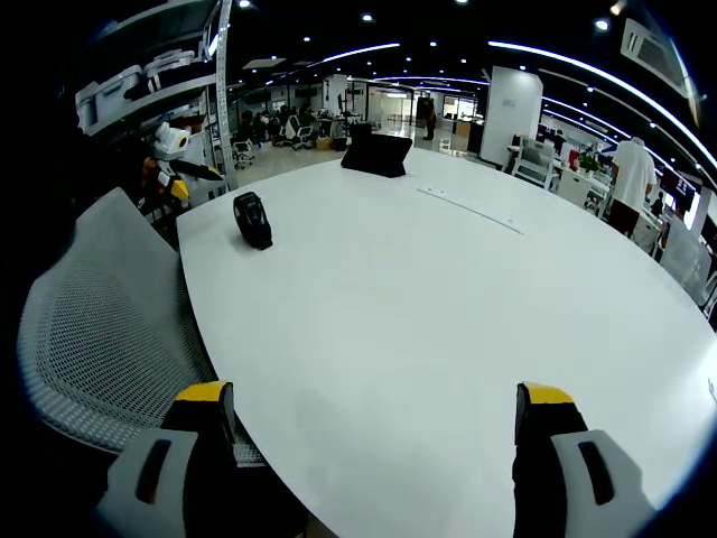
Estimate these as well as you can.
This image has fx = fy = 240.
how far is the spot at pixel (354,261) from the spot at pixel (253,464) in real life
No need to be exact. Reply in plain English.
Estimated: 12 inches.
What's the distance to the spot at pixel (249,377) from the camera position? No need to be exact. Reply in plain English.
About 8 inches.
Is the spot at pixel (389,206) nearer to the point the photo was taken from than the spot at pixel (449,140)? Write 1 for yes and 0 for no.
1
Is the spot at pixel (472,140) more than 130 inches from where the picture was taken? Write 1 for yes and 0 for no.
1
